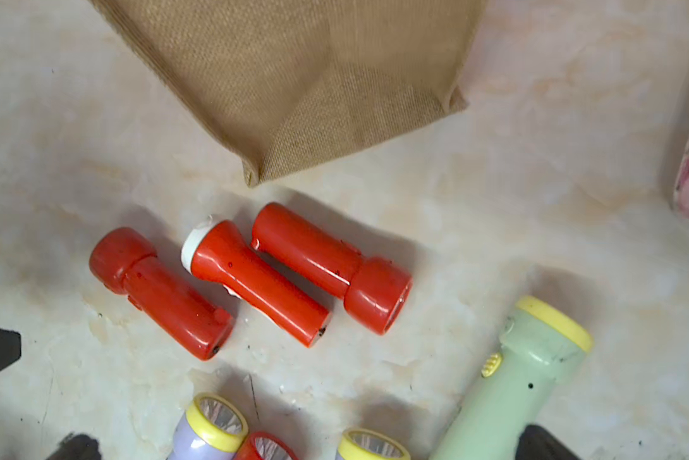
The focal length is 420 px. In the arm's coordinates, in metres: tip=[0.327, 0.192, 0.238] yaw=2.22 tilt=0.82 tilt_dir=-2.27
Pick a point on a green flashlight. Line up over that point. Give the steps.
Green flashlight: pixel (504, 402)
Where the gripper would land: (382, 399)
Offset right in the image: about 0.075 m
Offset up in the image: about 0.002 m
Image right, in the arm's axes = (cos(yaw), sin(yaw)) = (cos(2.22), sin(2.22)) = (-0.605, 0.797)
Image up, in the arm's axes = (-sin(yaw), cos(yaw)) = (-0.797, -0.605)
Move = offset right * image right + offset up * image up = 0.075 * (-0.605, 0.797) + 0.002 * (-0.797, -0.605) = (-0.047, 0.059) m
Goal = tip + move = (0.327, 0.192) + (-0.047, 0.059) = (0.280, 0.251) m
Distance to move = sqrt((-0.047)^2 + 0.059^2) = 0.075 m
Lined up to begin with (within 0.02 m)? 0.075 >= 0.02, so no
